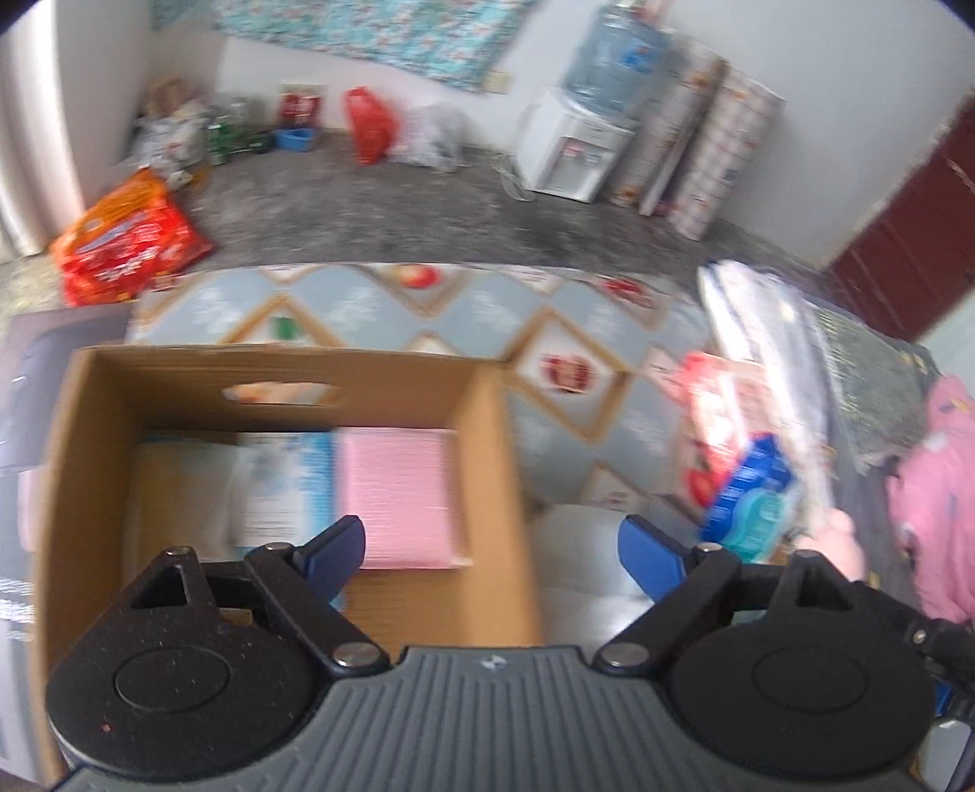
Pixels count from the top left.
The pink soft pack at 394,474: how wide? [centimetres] 8.0cm, roughly.
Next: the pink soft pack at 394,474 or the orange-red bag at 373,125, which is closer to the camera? The pink soft pack, it seems.
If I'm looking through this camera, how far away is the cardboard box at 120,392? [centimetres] It's about 24.3cm away.
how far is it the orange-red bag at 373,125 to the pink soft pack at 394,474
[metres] About 1.353m apart.
